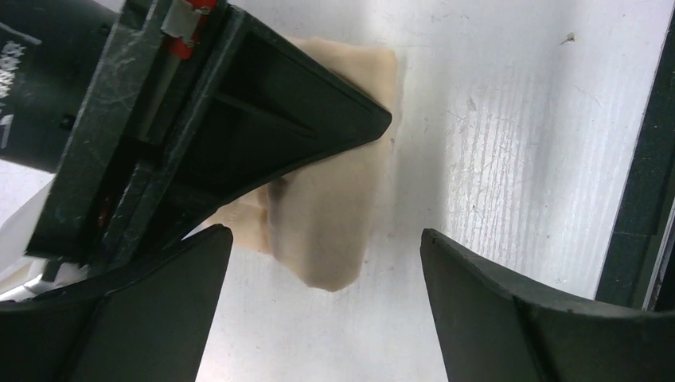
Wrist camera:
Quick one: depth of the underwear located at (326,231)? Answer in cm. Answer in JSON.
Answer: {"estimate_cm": 15.3}
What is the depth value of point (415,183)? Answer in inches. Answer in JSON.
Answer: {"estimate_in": 7.1}
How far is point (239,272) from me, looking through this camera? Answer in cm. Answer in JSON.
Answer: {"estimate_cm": 21.2}
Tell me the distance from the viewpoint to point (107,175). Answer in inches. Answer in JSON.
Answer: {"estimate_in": 3.9}
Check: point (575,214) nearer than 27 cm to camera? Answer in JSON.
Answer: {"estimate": true}
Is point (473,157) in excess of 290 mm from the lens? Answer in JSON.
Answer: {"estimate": false}
